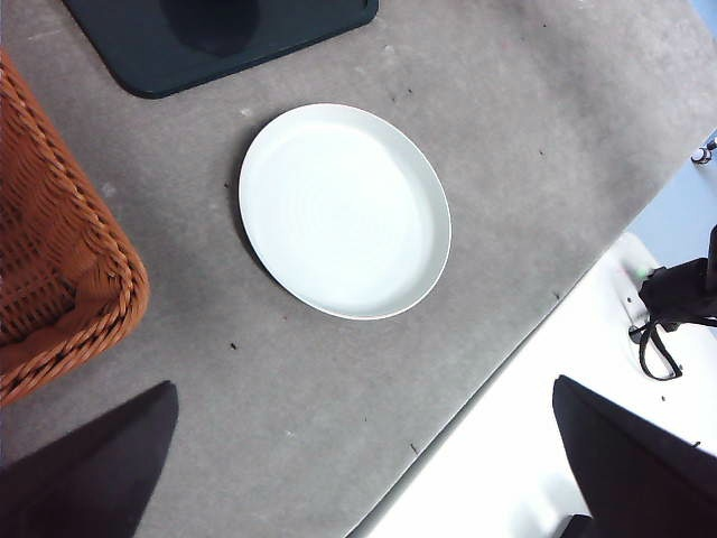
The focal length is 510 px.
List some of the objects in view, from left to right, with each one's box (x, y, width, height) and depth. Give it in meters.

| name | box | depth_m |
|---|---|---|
| brown wicker basket | [0, 49, 149, 356] | 0.310 |
| black tray | [64, 0, 315, 99] | 0.386 |
| white plate | [239, 104, 212, 215] | 0.423 |

